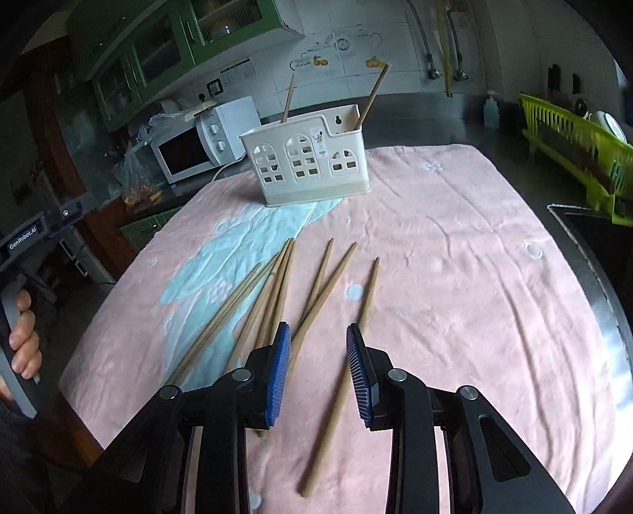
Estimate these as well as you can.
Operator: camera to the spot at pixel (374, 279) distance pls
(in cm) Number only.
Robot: 24.3
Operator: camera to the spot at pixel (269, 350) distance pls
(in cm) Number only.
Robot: 9.5
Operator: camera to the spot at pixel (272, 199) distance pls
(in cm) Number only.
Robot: 42.5
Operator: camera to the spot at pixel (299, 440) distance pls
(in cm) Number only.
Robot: 15.0
